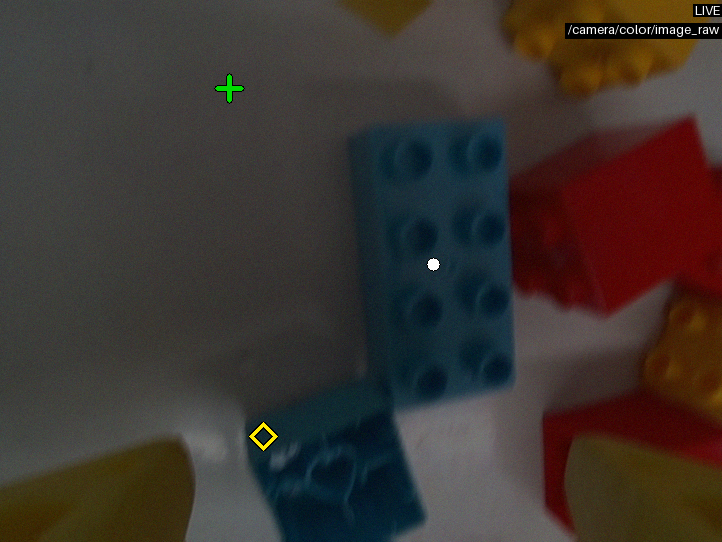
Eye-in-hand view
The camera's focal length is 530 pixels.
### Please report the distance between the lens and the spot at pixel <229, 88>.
It's 11.7 cm away.

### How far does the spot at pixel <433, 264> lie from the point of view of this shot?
Roughly 11.4 cm.

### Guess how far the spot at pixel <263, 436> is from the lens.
Roughly 11.9 cm.

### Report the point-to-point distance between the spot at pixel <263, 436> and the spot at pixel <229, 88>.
7.9 cm

